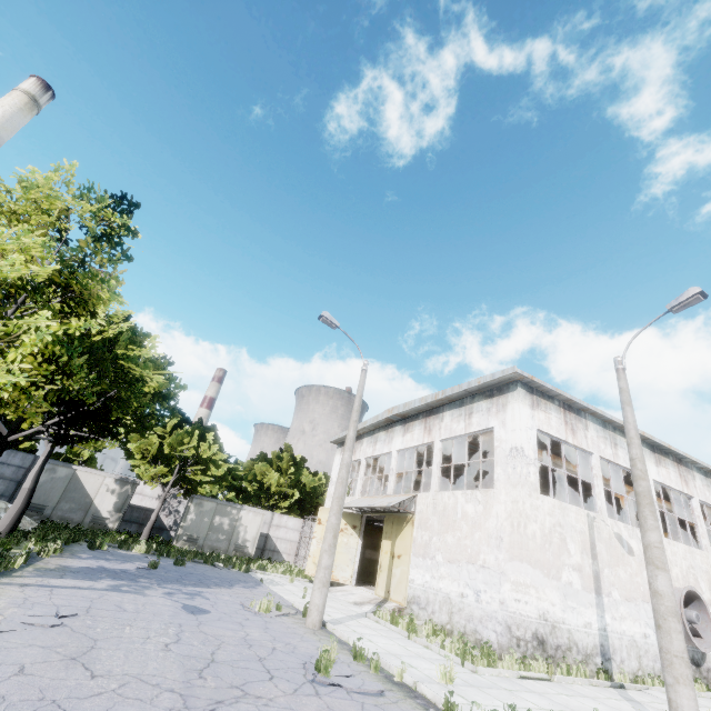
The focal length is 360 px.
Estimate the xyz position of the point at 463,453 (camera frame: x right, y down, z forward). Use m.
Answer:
(8.20, 7.44, 26.91)

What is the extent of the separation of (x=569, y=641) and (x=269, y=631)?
1005 centimetres

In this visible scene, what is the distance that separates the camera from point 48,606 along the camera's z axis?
7.28m

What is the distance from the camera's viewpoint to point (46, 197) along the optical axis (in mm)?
8844

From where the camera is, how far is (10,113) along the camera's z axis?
2948cm

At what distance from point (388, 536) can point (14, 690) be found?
17.3 metres

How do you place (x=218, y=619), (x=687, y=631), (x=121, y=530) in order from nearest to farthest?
1. (x=218, y=619)
2. (x=687, y=631)
3. (x=121, y=530)

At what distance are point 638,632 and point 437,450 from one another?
32.4ft

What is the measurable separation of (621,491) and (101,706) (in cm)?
2557

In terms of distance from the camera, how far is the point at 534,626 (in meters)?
11.4

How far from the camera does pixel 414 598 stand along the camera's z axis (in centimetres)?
1590

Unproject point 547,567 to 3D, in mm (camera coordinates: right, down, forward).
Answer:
(6747, 7451, 12516)

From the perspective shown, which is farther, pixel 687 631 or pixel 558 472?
pixel 558 472

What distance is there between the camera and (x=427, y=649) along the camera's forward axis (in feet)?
35.6

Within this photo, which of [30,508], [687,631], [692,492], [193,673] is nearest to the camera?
[193,673]

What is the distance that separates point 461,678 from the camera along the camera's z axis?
28.2 ft

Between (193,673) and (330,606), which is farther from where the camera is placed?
(330,606)

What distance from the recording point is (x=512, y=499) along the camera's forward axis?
13.4 metres

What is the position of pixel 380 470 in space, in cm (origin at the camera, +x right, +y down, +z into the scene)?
(220, 1010, 3123)

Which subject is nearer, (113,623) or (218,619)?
(113,623)

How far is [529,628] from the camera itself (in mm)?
11305

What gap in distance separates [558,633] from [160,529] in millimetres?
26078

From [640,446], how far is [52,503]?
29278 mm
